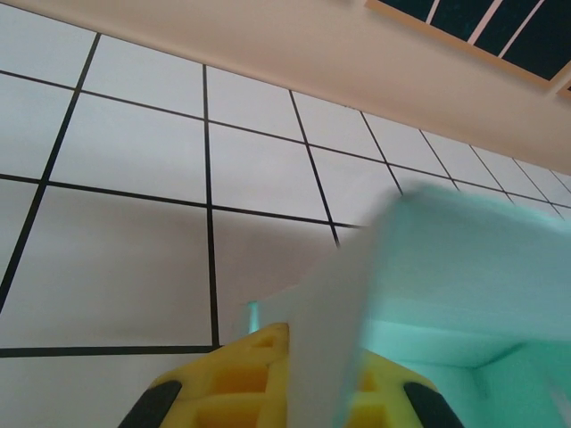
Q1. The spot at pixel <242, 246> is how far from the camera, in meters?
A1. 0.236

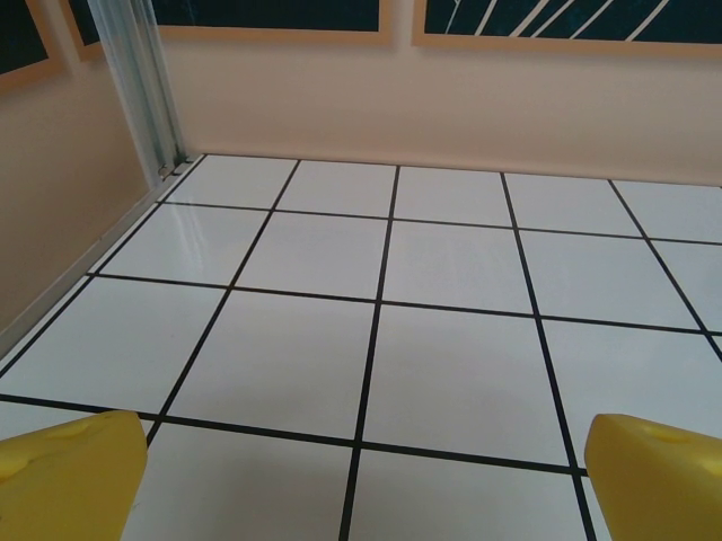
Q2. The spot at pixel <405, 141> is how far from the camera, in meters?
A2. 0.464

